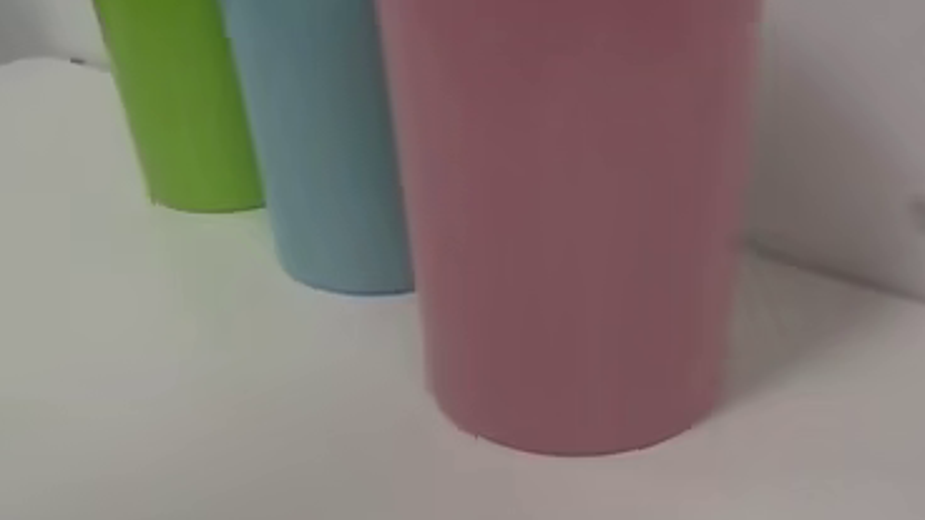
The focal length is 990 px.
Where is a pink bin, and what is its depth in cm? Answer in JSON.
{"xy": [574, 121], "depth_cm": 35.5}
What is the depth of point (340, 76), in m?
0.506
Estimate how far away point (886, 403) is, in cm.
45.9
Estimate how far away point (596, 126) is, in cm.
35.6
